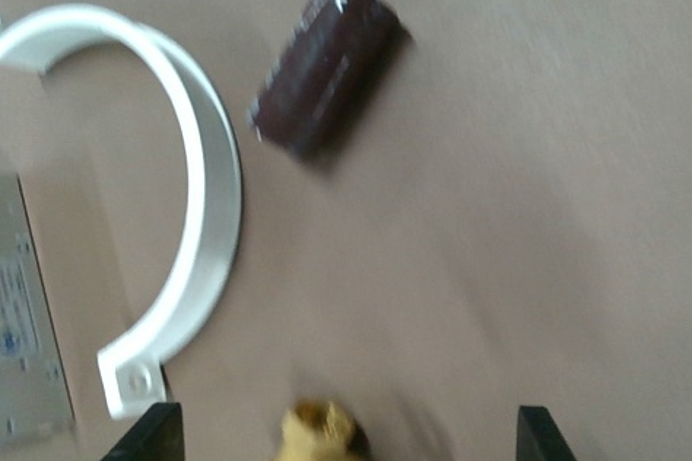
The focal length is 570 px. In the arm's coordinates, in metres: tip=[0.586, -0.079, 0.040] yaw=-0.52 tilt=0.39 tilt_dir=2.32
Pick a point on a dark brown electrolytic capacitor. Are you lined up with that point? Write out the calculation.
Dark brown electrolytic capacitor: at (346, 26)
Where the gripper would land: (403, 394)
Error right in the picture: about -0.009 m
Error up in the picture: about 0.128 m
Picture right, in the arm's axes = (cos(yaw), sin(yaw)) = (cos(-0.52), sin(-0.52)) = (0.868, -0.497)
Picture up, in the arm's axes = (-sin(yaw), cos(yaw)) = (0.497, 0.868)
Move = error right * picture right + error up * picture up = -0.009 * (0.868, -0.497) + 0.128 * (0.497, 0.868) = (0.056, 0.116) m
Target = tip + move = (0.586, -0.079) + (0.056, 0.116) = (0.642, 0.037) m
Distance to move = sqrt(0.056^2 + 0.116^2) = 0.129 m
Lined up (within 0.02 m)? 0.129 >= 0.02, so no
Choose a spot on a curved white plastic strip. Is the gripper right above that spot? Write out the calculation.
Curved white plastic strip: at (48, 34)
Where the gripper would land: (403, 394)
Error right in the picture: about -0.162 m
Error up in the picture: about 0.152 m
Picture right, in the arm's axes = (cos(yaw), sin(yaw)) = (cos(-0.52), sin(-0.52)) = (0.868, -0.497)
Picture up, in the arm's axes = (-sin(yaw), cos(yaw)) = (0.497, 0.868)
Move = error right * picture right + error up * picture up = -0.162 * (0.868, -0.497) + 0.152 * (0.497, 0.868) = (-0.065, 0.212) m
Target = tip + move = (0.586, -0.079) + (-0.065, 0.212) = (0.521, 0.133) m
Distance to move = sqrt((-0.065)^2 + 0.212^2) = 0.222 m
Lined up (within 0.02 m)? 0.222 >= 0.02, so no
